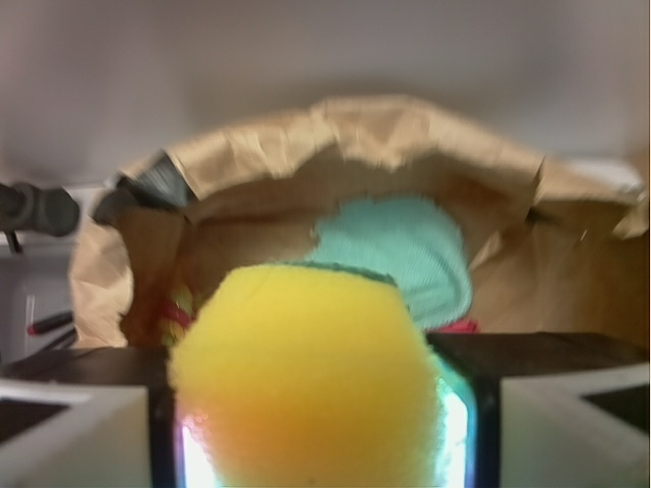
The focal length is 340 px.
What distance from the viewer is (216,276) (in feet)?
0.856

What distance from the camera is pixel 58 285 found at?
11.18 inches

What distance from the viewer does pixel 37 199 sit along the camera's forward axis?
28.5cm
